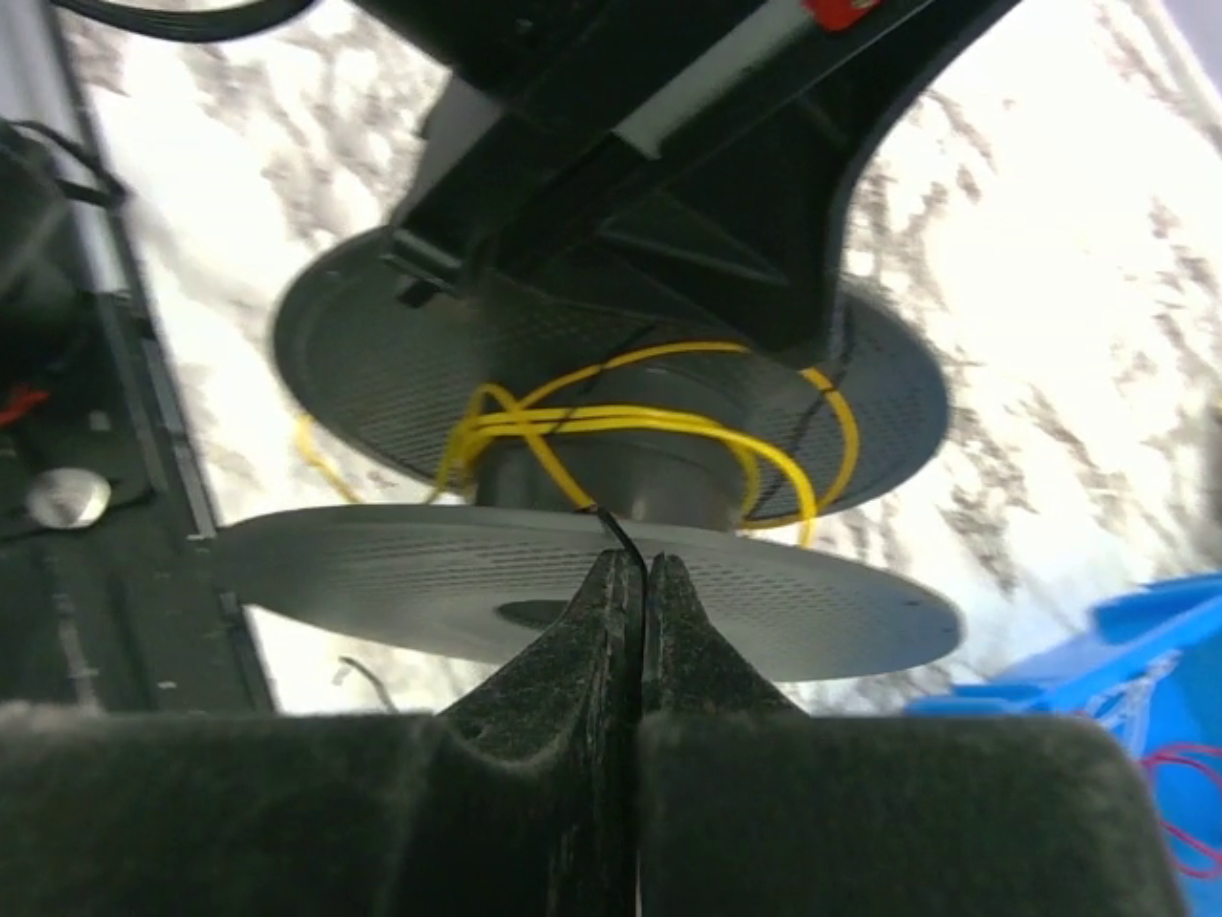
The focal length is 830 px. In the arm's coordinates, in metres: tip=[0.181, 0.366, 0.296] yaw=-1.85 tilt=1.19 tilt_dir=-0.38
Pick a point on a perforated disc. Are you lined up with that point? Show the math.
Perforated disc: pixel (396, 574)
Going straight down, the gripper lands at: (537, 669)
Error right in the picture: about -0.048 m
Error up in the picture: about 0.005 m
Picture right, in the arm's axes = (cos(yaw), sin(yaw)) = (cos(-1.85), sin(-1.85)) = (-0.276, -0.961)
Picture up, in the arm's axes = (-sin(yaw), cos(yaw)) = (0.961, -0.276)
Move = error right * picture right + error up * picture up = -0.048 * (-0.276, -0.961) + 0.005 * (0.961, -0.276) = (0.018, 0.045) m
Goal = tip + move = (0.181, 0.366) + (0.018, 0.045) = (0.199, 0.411) m
Distance to move = sqrt(0.018^2 + 0.045^2) = 0.048 m
Lined up (within 0.02 m)? 0.048 >= 0.02, so no
